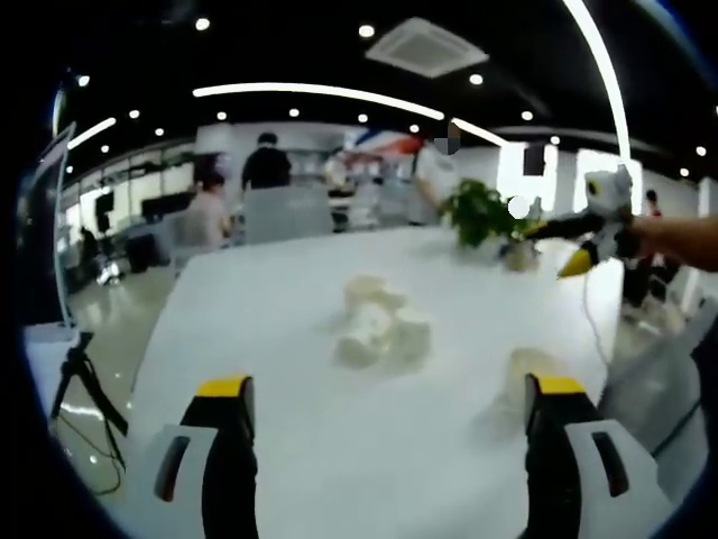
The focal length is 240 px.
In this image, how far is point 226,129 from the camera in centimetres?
330.0

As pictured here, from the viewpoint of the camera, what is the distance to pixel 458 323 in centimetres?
46.3

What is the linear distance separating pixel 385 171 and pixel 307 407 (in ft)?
17.314

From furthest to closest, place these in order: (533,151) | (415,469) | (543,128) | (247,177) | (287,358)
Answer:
(543,128) > (247,177) > (533,151) > (287,358) > (415,469)

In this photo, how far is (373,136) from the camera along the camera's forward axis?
4.879m

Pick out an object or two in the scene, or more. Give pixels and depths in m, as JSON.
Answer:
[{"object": "white table", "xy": [281, 371], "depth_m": 0.317}]

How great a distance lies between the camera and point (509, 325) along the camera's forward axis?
455 millimetres

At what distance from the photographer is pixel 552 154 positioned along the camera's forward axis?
389.2cm

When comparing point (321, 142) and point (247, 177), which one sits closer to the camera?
point (247, 177)

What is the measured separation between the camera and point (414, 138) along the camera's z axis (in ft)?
17.265

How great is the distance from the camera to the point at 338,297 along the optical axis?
0.554 meters

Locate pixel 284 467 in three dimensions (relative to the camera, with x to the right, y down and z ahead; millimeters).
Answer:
(-105, 202, 175)

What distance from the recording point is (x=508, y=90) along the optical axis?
8.162ft

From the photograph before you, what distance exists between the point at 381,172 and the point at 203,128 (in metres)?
4.064

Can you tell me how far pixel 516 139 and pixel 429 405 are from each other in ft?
20.595

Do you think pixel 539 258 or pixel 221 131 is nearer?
pixel 539 258

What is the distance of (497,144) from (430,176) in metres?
4.987

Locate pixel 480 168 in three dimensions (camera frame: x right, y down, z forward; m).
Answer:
(2.516, -2.793, 5.445)
